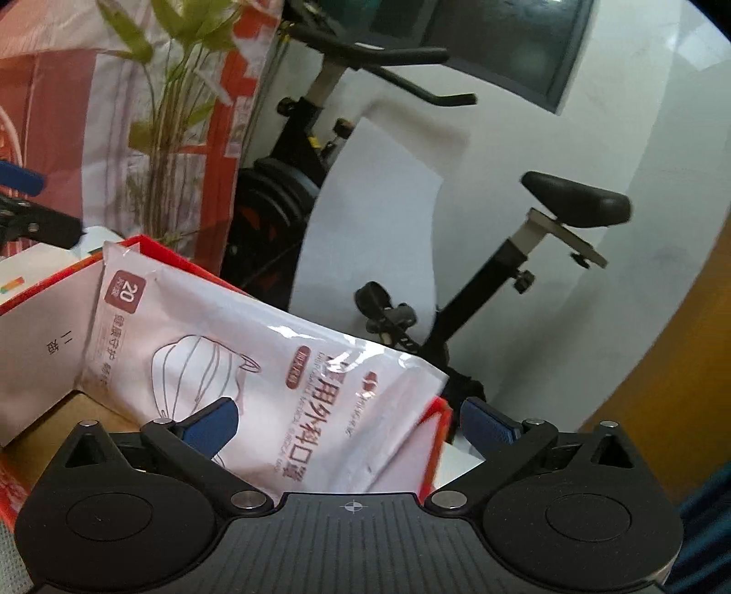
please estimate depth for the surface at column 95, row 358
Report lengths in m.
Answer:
0.221 m
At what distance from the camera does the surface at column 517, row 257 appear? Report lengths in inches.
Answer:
25.4 in
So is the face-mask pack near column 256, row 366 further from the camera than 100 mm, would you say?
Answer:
yes
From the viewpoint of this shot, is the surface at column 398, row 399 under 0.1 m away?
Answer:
no
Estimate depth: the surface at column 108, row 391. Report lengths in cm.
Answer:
22.4 cm
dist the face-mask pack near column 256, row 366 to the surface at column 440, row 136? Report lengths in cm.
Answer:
90.0 cm
